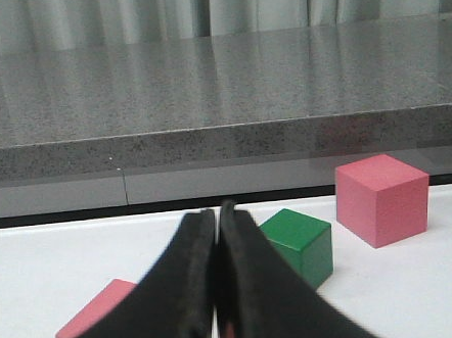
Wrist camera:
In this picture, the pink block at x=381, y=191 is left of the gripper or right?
right
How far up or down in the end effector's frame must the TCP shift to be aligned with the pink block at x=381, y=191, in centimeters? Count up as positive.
-13.3
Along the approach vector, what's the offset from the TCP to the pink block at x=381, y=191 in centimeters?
29.4
